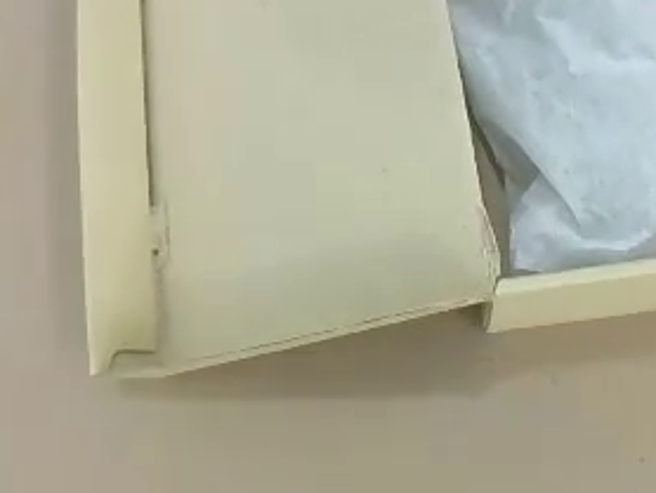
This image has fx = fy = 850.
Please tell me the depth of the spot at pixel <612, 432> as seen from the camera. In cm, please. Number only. 41.7
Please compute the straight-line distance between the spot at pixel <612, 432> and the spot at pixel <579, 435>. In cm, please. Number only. 1.8
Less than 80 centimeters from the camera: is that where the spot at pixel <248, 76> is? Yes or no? Yes.
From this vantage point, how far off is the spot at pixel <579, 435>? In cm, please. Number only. 41.9
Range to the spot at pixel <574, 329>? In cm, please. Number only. 43.3
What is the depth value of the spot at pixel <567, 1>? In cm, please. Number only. 38.1
